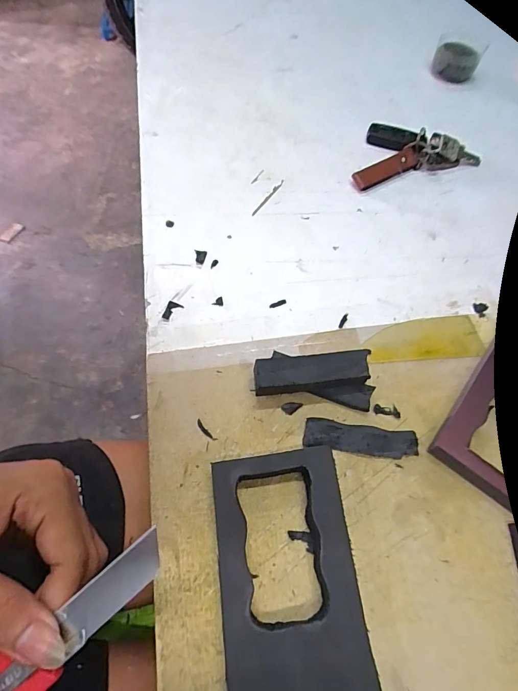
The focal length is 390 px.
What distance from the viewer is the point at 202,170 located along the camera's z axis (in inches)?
16.77

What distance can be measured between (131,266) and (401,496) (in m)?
1.142

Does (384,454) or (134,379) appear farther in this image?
(134,379)

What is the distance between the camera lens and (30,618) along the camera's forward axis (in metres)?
0.167

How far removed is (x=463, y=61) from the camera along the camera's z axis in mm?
503

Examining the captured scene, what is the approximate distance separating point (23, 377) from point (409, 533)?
107.3 centimetres

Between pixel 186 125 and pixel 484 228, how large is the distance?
34.7cm

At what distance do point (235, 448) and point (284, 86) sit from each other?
463 mm

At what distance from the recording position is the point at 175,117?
469mm

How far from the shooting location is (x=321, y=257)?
0.377 meters

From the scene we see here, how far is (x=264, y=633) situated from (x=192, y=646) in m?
0.047

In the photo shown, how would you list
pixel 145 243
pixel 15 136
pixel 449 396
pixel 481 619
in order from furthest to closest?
1. pixel 15 136
2. pixel 145 243
3. pixel 449 396
4. pixel 481 619

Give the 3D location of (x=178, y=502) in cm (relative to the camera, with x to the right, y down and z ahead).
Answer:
(-5.4, 10.5, 26.4)

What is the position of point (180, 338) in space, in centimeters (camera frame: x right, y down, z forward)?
(-6.6, -0.6, 33.1)

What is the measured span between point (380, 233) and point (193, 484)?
0.955ft

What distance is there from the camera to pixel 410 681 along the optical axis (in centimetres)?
22.4

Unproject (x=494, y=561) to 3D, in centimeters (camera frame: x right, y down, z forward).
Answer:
(15.2, 14.0, 25.5)

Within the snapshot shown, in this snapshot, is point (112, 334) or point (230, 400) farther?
point (112, 334)

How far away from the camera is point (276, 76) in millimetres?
515

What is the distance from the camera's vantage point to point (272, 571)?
0.812 feet

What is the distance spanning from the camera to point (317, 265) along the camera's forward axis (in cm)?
37.5

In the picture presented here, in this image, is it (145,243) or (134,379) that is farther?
(134,379)

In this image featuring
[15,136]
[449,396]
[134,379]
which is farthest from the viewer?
[15,136]
